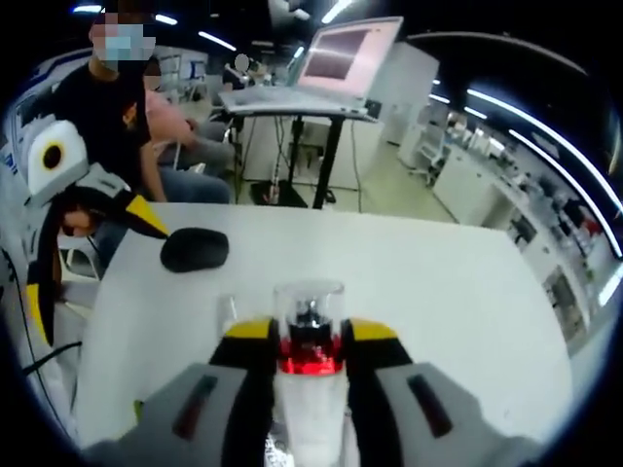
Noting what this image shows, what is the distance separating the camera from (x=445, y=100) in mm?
3302

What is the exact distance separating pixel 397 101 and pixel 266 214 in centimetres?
433.5

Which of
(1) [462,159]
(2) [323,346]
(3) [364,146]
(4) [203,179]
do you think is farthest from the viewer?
(1) [462,159]

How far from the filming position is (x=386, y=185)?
2.437 m

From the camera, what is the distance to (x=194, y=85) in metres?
3.297

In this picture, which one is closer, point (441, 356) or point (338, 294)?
point (338, 294)

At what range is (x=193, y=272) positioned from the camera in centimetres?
23.1

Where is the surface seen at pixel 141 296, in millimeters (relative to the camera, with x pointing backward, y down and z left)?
(-183, 84, 214)

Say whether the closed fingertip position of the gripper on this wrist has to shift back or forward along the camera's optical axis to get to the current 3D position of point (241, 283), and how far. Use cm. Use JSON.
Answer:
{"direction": "forward", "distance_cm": 11.1}

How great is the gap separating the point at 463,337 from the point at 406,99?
4458 mm

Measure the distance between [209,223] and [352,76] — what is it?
1.335 ft

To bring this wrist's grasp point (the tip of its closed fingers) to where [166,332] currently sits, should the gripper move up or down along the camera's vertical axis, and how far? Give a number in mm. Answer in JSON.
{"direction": "down", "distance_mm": 58}

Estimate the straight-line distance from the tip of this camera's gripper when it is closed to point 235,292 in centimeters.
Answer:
14.5

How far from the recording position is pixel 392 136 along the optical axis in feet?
12.185

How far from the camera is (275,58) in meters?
3.208

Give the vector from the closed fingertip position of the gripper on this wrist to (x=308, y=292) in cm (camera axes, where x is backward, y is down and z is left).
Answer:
(1.9, -2.1, 1.3)

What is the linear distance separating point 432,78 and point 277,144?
12.662 feet

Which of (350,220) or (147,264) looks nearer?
(147,264)

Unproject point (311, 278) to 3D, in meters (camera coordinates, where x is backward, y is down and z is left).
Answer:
(-0.267, 0.064, 0.000)

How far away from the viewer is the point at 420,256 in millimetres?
344

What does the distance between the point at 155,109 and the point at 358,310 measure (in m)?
1.388

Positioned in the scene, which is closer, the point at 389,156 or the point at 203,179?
the point at 203,179

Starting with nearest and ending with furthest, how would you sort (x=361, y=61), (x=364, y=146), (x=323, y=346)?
(x=323, y=346) → (x=361, y=61) → (x=364, y=146)

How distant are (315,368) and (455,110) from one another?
5479 mm

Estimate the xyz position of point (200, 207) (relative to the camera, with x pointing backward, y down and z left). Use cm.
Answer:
(-32.6, -4.0, 19.7)

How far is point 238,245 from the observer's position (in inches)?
11.16

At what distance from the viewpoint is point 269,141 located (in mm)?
1531
